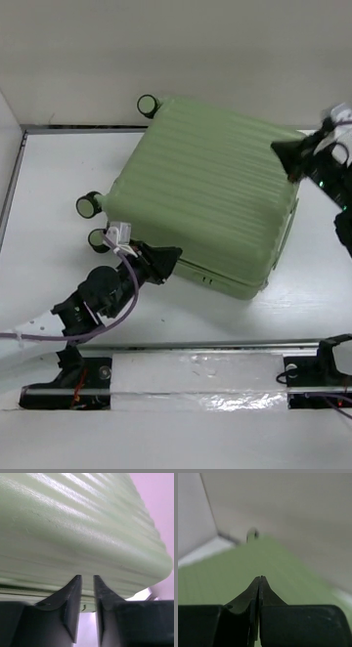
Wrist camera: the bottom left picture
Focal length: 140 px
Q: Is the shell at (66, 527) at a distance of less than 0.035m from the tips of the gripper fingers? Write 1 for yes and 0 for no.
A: 0
